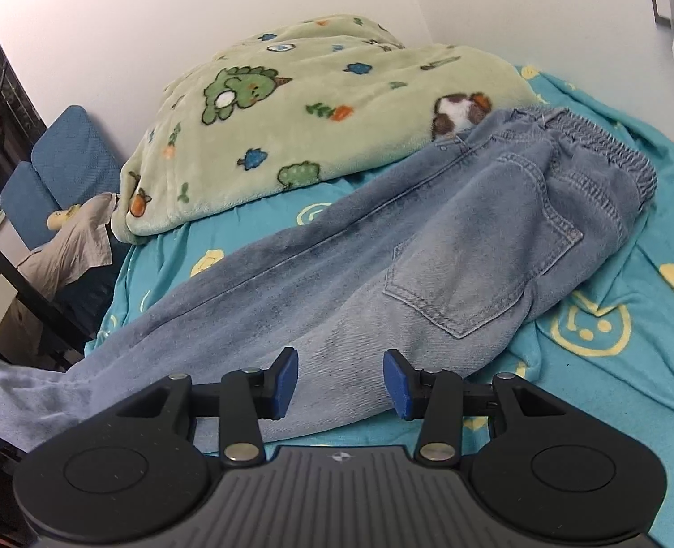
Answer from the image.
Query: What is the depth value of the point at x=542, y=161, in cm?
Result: 22.4 centimetres
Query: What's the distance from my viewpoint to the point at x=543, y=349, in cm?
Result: 20.0 centimetres
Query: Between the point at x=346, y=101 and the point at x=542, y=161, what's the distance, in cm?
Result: 38.5 centimetres
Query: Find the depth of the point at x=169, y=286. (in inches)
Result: 18.8 inches
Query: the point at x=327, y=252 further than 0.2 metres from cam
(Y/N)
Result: Y
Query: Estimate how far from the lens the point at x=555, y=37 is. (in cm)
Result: 42.3 centimetres
